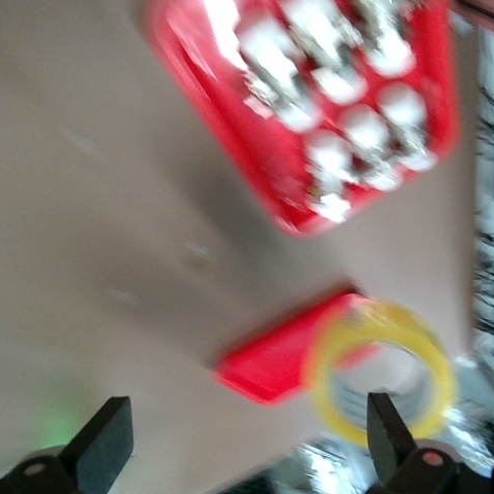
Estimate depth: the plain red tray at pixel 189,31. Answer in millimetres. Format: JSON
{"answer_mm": 355}
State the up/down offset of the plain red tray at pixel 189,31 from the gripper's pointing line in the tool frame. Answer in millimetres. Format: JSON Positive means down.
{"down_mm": -242}
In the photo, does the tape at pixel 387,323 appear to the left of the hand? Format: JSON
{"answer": false}
